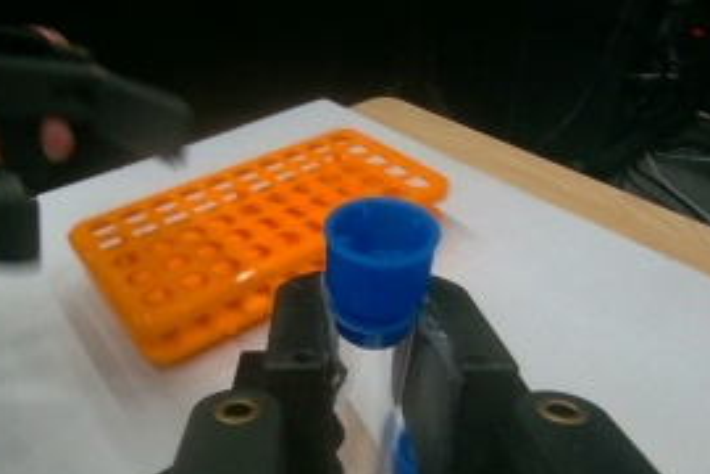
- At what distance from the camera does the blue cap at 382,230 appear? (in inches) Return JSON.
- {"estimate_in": 2.9}
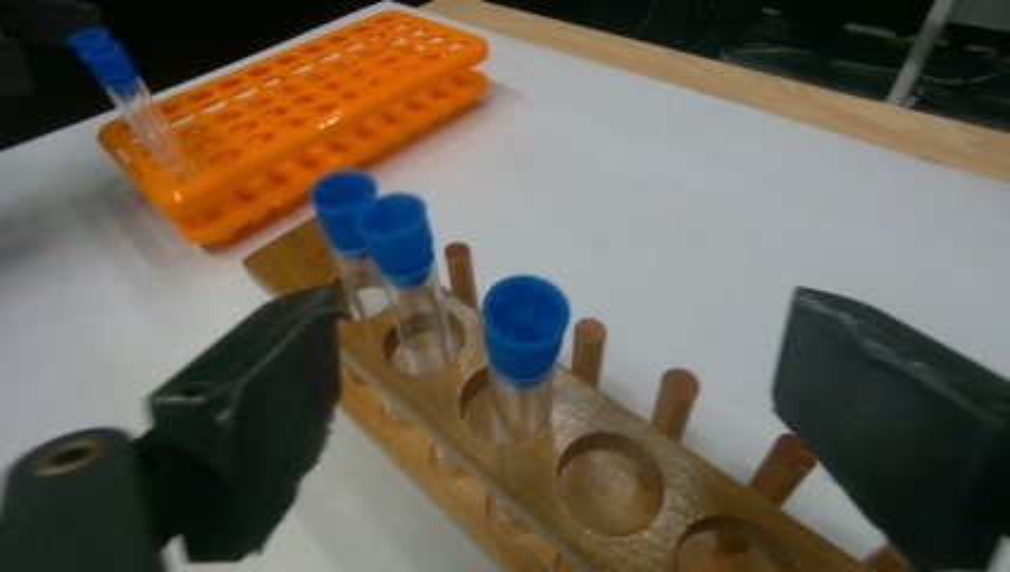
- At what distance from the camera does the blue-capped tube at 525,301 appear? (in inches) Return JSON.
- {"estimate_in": 3.9}
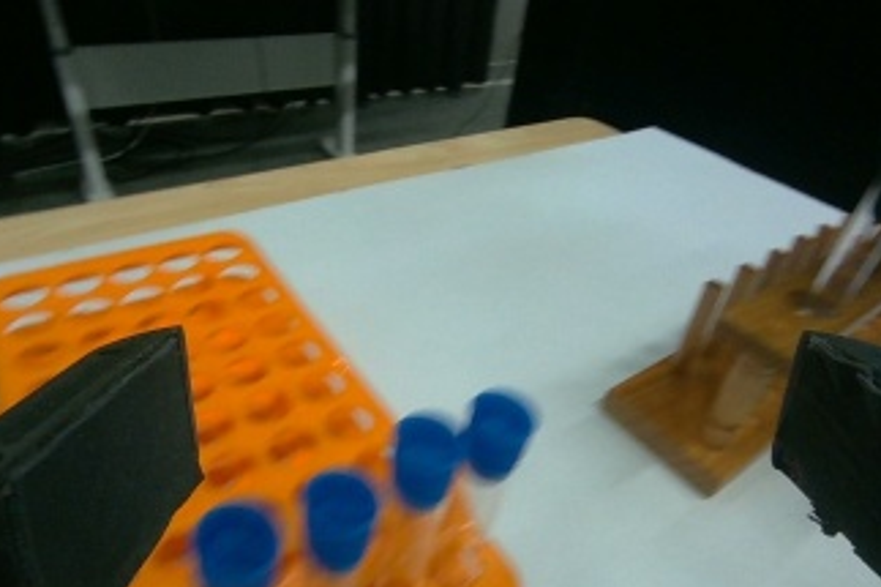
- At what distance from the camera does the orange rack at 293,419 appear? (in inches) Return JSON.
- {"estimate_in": 8.8}
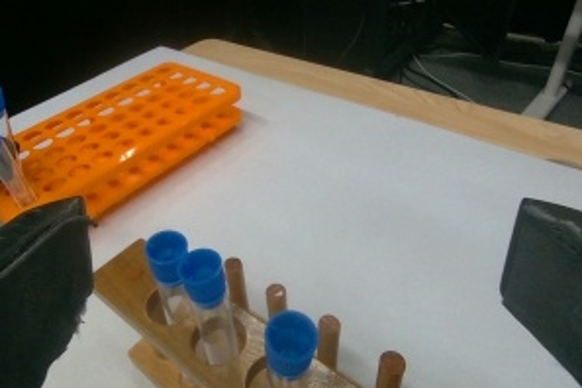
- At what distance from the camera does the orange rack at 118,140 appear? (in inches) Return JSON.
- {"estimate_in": 14.8}
